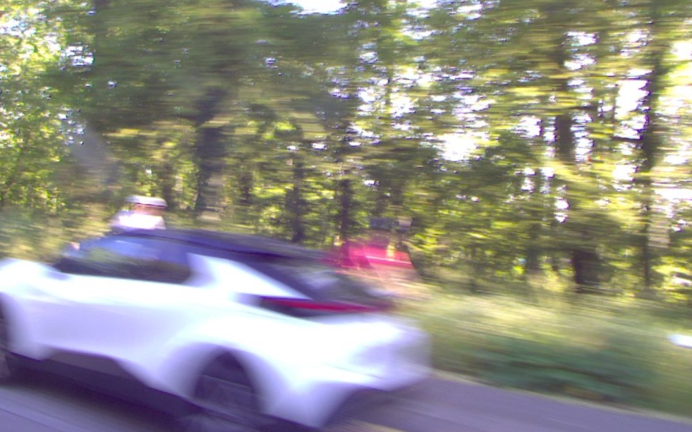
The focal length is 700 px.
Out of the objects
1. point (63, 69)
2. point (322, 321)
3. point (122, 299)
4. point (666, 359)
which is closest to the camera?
point (322, 321)

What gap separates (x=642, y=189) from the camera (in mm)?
16423

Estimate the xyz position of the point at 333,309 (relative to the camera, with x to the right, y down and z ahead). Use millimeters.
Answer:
(-94, 597, 4650)

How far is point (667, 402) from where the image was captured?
8.25 m

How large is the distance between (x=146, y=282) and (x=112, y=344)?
1.75 feet

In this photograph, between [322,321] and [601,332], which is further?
[601,332]

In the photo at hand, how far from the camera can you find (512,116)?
15.9m

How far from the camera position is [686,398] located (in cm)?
844

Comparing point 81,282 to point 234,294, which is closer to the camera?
point 234,294

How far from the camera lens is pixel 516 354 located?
8835mm

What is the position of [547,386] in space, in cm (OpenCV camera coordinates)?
(238, 197, 868)

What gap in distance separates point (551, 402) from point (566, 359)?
805 mm

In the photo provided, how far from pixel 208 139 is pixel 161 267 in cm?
785

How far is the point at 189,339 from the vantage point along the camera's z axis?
4.82 m

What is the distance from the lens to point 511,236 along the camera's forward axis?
712 inches

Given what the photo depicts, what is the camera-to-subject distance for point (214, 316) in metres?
4.80

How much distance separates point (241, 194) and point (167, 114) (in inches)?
503

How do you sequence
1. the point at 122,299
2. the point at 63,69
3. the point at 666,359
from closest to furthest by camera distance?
the point at 122,299 → the point at 666,359 → the point at 63,69

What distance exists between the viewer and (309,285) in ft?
15.9

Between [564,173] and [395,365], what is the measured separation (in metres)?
12.7

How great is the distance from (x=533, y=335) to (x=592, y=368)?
2.81 feet

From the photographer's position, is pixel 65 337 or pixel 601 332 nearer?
pixel 65 337

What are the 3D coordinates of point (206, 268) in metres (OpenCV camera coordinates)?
(-1.02, 0.37, 4.95)
